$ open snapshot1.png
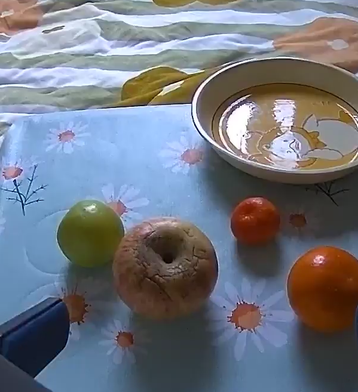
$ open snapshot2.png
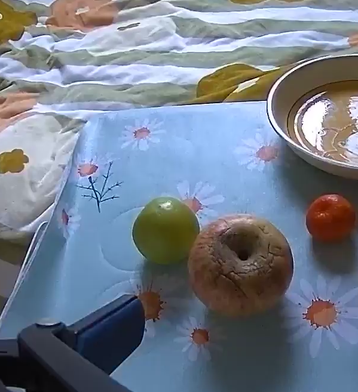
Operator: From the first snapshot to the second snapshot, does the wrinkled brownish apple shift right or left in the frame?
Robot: Right.
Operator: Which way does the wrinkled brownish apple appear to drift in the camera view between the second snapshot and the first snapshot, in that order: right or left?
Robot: Left.
